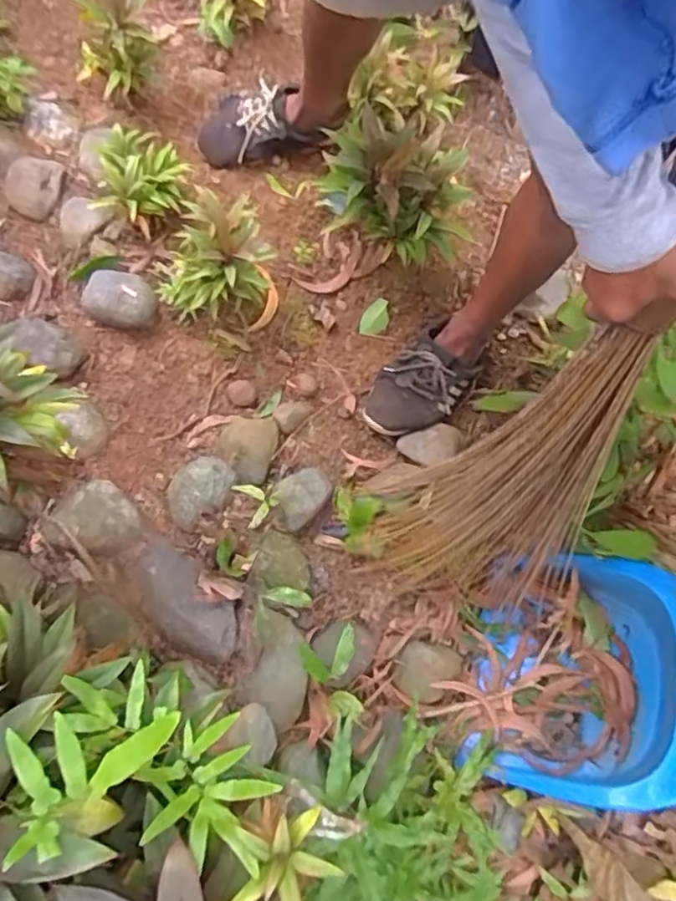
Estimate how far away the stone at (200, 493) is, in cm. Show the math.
Edges: (169, 514), (230, 467)
Actual span ≈ 10.5 cm
Span in pixels = √((230 - 169)² + (514 - 467)²) = 77 px
Focal length ≈ 660 px
Distance from the camera = focal length × actual span / span in pixels = 660 × 10.5 / 77 = 90.0 cm
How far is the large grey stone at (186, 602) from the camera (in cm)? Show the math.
Edges: (139, 553), (230, 657)
Actual span ≈ 17.3 cm
Span in pixels = √((230 - 139)² + (657 - 553)²) = 138 px
Distance from the camera = focal length × actual span / span in pixels = 660 × 17.3 / 138 = 82.7 cm
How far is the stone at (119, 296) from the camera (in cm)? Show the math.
Edges: (80, 300), (158, 299)
Actual span ≈ 11.5 cm
Span in pixels = √((158 - 80)² + (300 - 299)²) = 78 px
Distance from the camera = focal length × actual span / span in pixels = 660 × 11.5 / 78 = 97.3 cm
